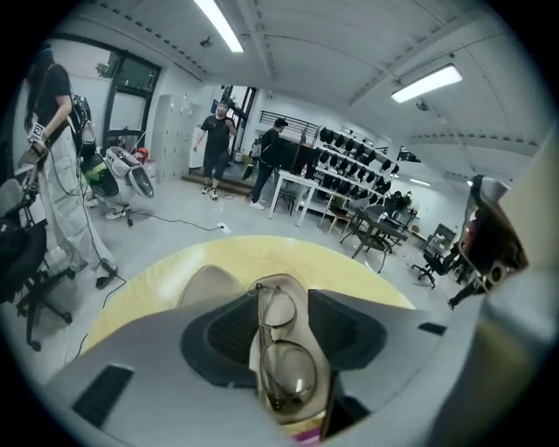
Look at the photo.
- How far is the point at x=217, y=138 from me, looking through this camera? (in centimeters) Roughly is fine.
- 182 cm
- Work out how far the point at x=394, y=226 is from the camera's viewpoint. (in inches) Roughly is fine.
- 53 in
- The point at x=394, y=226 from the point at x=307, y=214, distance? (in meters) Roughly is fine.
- 1.73 m
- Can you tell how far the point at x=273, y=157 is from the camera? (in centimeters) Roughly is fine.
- 185 cm
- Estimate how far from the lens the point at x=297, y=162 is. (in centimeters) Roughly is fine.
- 192 cm
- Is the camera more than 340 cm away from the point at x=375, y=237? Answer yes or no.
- no
